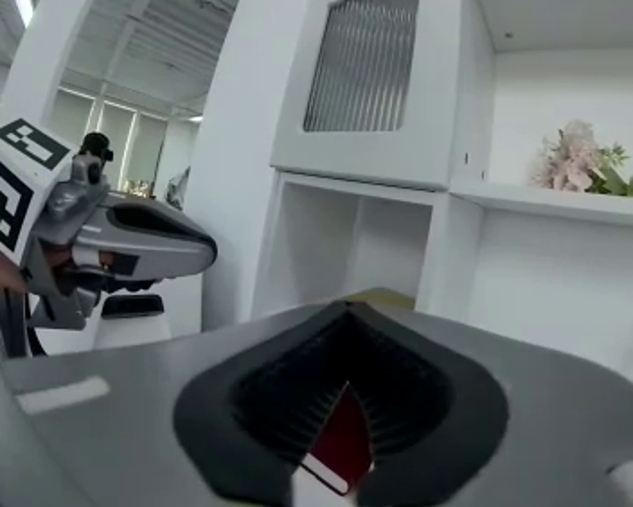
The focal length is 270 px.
The depth of the spot at <412, 72> is 253 millimeters.
Relative to the camera, the spot at <522, 54> sits at a depth of 331 millimeters.
The distance between the camera and the spot at <184, 65> comes out to 2916 millimeters.
